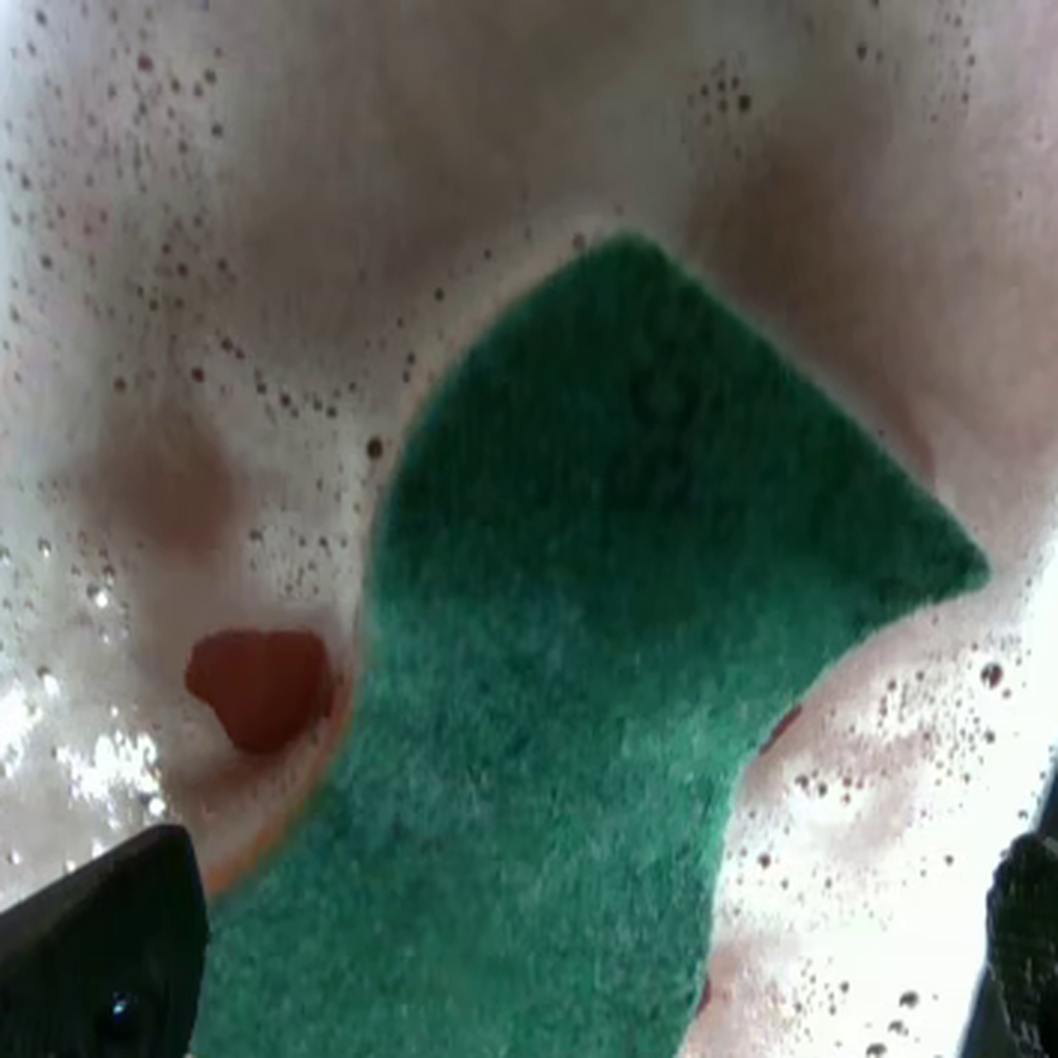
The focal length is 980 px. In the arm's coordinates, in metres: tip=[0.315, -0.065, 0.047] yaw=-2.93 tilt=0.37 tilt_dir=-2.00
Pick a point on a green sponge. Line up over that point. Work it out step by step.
Green sponge: pixel (656, 539)
Spot straight below the gripper: (544, 777)
Gap right in the image ≈ 0.013 m
Gap up in the image ≈ 0.030 m
Image right, in the arm's axes = (cos(yaw), sin(yaw)) = (cos(-2.93), sin(-2.93)) = (-0.978, -0.210)
Image up, in the arm's axes = (-sin(yaw), cos(yaw)) = (0.210, -0.978)
Move = gap right × image right + gap up × image up = 0.013 × (-0.978, -0.210) + 0.030 × (0.210, -0.978) = (-0.006, -0.032) m
Goal = tip + move = (0.315, -0.065) + (-0.006, -0.032) = (0.309, -0.097) m
Length of the move = √((-0.006)² + (-0.032)²) = 0.033 m
Lined up already (within 0.02 m)? 0.033 ≥ 0.02, so no
